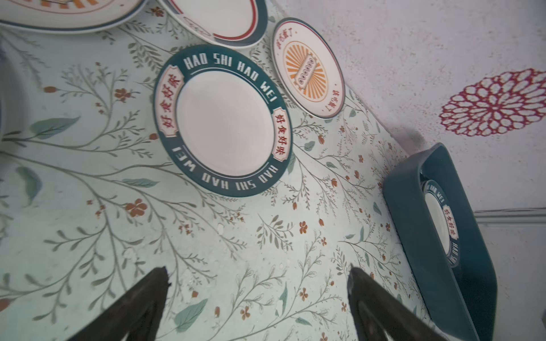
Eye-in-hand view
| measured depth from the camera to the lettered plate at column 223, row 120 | 24.4 cm |
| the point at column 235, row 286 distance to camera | 20.8 cm |
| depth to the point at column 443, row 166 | 47.5 cm |
